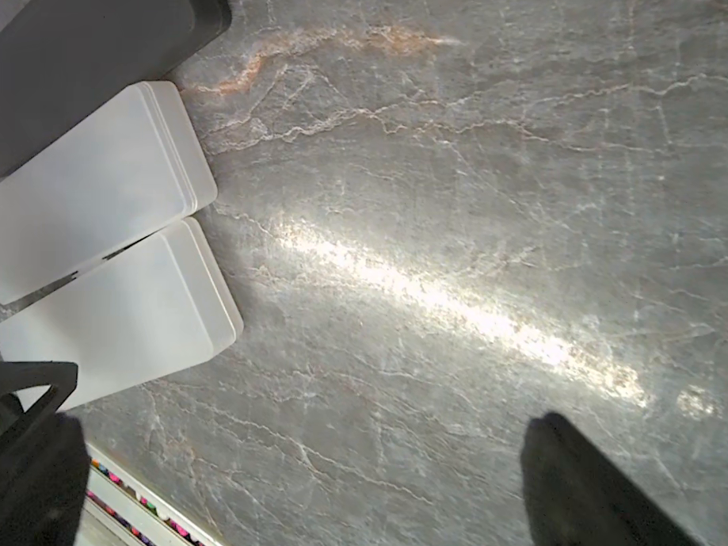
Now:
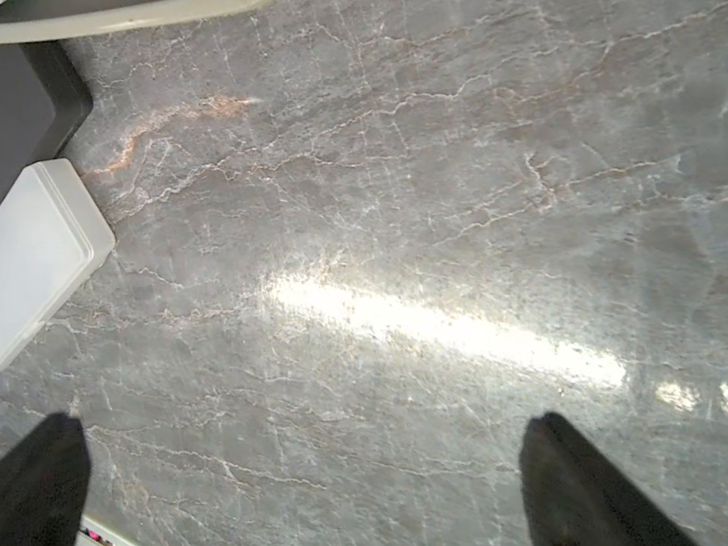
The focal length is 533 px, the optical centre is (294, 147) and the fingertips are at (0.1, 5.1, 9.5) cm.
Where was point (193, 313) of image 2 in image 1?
[299, 278]
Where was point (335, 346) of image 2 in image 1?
[489, 355]
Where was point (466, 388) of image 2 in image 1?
[665, 441]
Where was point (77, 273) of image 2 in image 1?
[172, 217]
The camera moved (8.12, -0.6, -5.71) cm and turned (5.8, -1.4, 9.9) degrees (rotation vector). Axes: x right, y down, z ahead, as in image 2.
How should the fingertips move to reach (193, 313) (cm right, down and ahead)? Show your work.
In image 1: (299, 278)
Lens distortion: small
Corrected for the turn = (299, 278) rotated by (-5.8, 1.4, -9.9) degrees = (340, 333)
Parallax in x = 340 - 193 = 147 px
Pixels from centre = 340 - 294 = 46 px
Depth = (focal length * move right - pixels from centre * move ahead) / parallax = (533 * 8.12 - 46 * (-5.71)) / 147 = (4327.96 - (-262.66)) / 147 = 4590.62 / 147 = 31.2 cm
Right of the camera ≈ -6.0 cm
Down from the camera ≈ 9.1 cm
From the fingertips = (right, down, depth) - fingertips = (-6.0, 9.1, 31.2) - (0.1, 5.1, 9.5) = (-6.1, 4.0, 21.7) cm
Between the fingers? no
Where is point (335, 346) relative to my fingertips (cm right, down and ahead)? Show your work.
In image 1: (489, 355)
Lens distortion: small
Corrected for the turn = (489, 355) rotated by (-5.8, 1.4, -9.9) degrees = (552, 382)
Parallax in x = 552 - 335 = 217 px
Pixels from centre = 552 - 294 = 258 px
Depth = (focal length * move right - pixels from centre * move ahead) / parallax = (533 * 8.12 - 258 * (-5.71)) / 217 = (4327.96 - (-1473.18)) / 217 = 5801.14 / 217 = 26.7 cm
Right of the camera ≈ 2.0 cm
Down from the camera ≈ 9.3 cm
From the fingertips = (right, down, depth) - fingertips = (2.0, 9.3, 26.7) - (0.1, 5.1, 9.5) = (1.9, 4.2, 17.2) cm
Between the fingers? no
